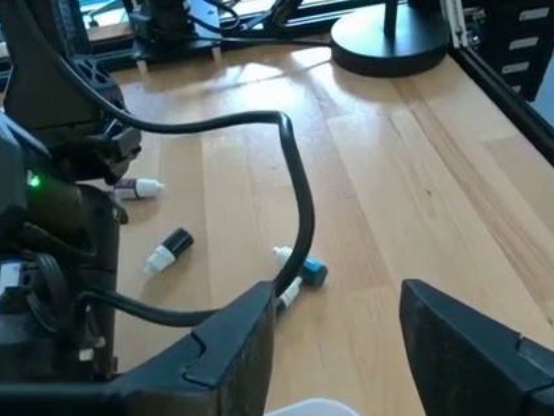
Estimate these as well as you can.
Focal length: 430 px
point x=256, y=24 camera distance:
63.0 centimeters
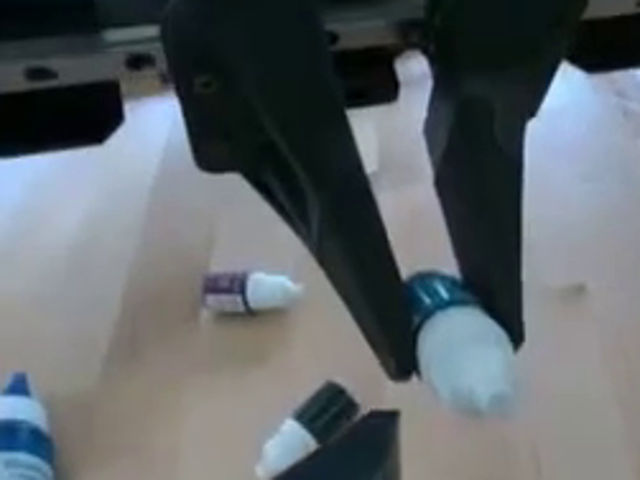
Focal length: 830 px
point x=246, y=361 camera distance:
39.6 centimeters
